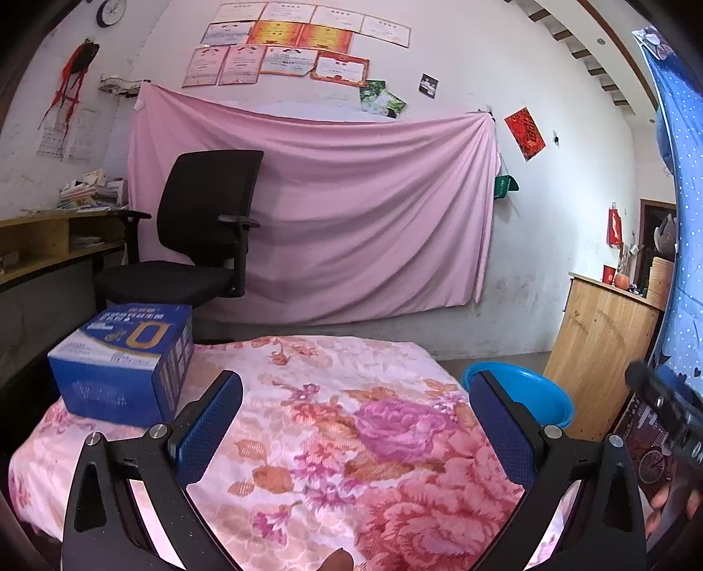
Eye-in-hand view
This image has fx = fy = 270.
From the camera's point of view, is the point at <529, 218> or the point at <339, 186> farther away? Answer in a sentence.
=> Between the point at <339, 186> and the point at <529, 218>, the more distant from the lens is the point at <529, 218>.
If I'm looking through this camera, how far away is the point at <390, 373>, in inches? Answer in a sentence.
=> The distance from the camera to the point at <390, 373> comes out to 17.1 in.
Who's closer to the camera, the point at <270, 482> or the point at <229, 434>? Answer in a sentence.
=> Between the point at <270, 482> and the point at <229, 434>, the lens is nearest to the point at <270, 482>.
For this photo, is the point at <438, 424> or the point at <380, 218> closer to the camera? Answer in a sentence.
=> Between the point at <438, 424> and the point at <380, 218>, the one more in the foreground is the point at <438, 424>.
I'm wondering how far the point at <229, 434> is from the point at <270, 482>. Measure in inches. Answer in a sentence.
=> Taking depth into account, the point at <270, 482> and the point at <229, 434> are 2.8 in apart.
